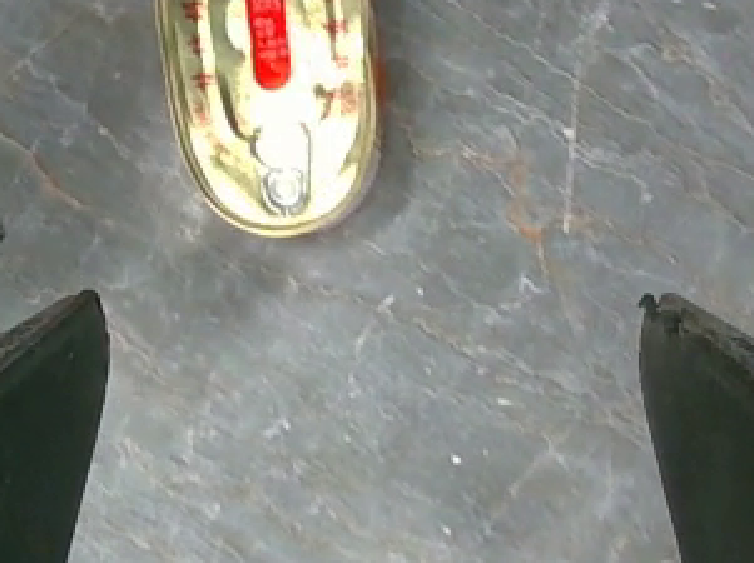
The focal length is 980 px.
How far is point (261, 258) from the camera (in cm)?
36.8
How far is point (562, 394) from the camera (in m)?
0.36
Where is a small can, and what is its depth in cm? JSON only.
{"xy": [266, 23], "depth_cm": 33.2}
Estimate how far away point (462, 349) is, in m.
0.36
